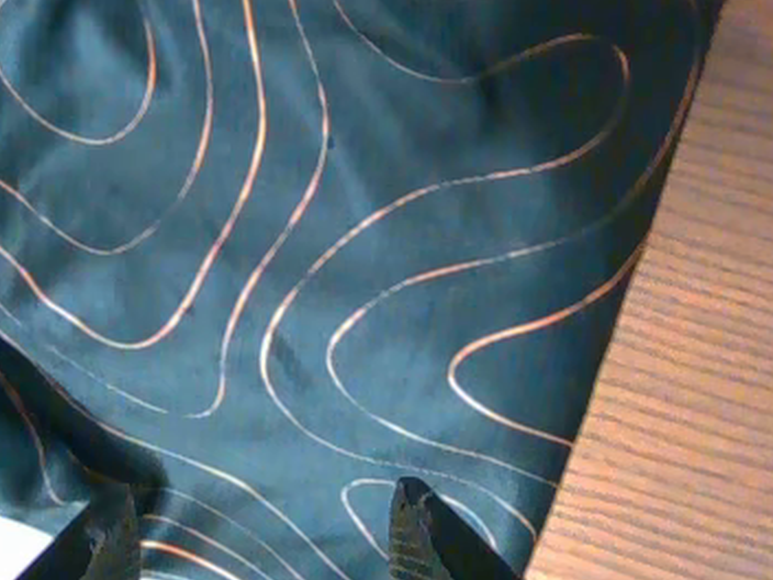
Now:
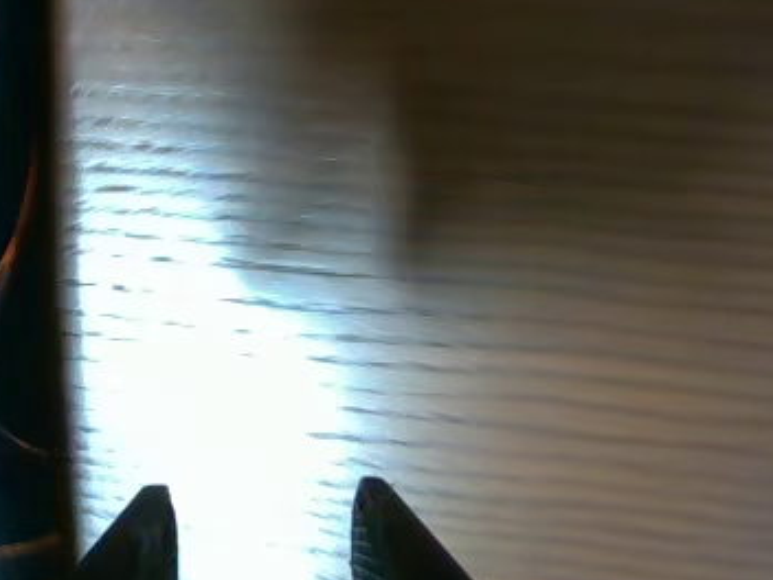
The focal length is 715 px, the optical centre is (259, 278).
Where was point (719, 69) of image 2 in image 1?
[739, 233]
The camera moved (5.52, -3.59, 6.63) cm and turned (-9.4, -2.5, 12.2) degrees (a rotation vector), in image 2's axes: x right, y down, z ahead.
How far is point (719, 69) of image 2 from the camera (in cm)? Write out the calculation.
In image 1: (739, 233)
Lens distortion: small
Without the rotation = (739, 233) rotated by (9.4, 2.5, -12.2) degrees = (770, -2)
Parallax in y = -2 − 69 = -71 px
Pixels from centre = -2 − 278 = -280 px
Depth = (focal length × move down − pixels from centre × move ahead) / parallax = (715 × (-3.59) − (-280) × 6.63) / (-71) = (-2566.85 − (-1856.4)) / (-71) = -710.45 / (-71) = 10.0 cm
